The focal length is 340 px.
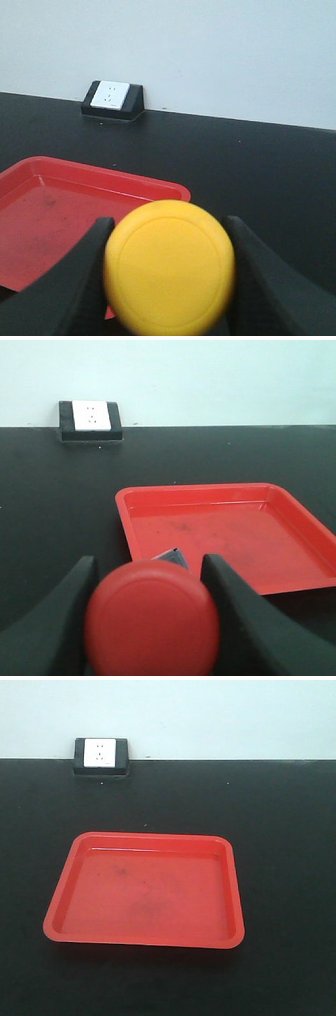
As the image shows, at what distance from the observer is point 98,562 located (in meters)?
0.488

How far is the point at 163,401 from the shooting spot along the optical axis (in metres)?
0.932

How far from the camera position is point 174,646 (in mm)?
69

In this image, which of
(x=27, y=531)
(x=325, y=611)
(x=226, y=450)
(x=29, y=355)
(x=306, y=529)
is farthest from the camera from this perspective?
(x=226, y=450)

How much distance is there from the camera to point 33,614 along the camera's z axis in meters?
0.081

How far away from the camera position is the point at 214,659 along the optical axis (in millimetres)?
96

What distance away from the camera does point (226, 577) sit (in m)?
0.100

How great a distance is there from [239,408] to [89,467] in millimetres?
527

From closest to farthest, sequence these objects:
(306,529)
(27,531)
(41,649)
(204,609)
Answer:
(41,649) → (204,609) → (27,531) → (306,529)

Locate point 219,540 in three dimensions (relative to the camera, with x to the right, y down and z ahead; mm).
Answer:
(83, 51, 567)

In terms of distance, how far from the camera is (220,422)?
3.374ft

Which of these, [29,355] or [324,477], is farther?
[324,477]

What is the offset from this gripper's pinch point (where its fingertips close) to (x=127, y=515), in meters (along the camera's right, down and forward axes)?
(-0.058, -0.013, 0.415)

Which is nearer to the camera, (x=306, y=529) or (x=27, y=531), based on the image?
(x=27, y=531)

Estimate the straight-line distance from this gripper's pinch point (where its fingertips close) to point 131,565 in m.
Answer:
0.016

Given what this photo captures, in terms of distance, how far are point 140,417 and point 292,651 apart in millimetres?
915

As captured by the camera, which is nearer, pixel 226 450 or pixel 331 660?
pixel 331 660

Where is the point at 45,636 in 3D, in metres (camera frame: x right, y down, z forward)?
(-0.025, 0.026, 0.072)

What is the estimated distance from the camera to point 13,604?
0.411 meters

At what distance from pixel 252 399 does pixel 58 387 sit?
553 mm

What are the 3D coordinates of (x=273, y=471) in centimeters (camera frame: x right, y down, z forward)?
(24.4, -8.4, 81.3)

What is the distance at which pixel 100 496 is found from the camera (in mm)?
629

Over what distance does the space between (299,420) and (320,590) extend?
2.507ft

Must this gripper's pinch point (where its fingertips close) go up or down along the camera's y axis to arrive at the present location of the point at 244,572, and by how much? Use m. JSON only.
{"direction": "down", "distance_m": 0.068}

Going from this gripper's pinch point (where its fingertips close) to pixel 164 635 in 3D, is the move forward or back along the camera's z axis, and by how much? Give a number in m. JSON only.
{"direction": "back", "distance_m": 0.036}

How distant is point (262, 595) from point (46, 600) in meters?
0.430

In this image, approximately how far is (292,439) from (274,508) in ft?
1.386
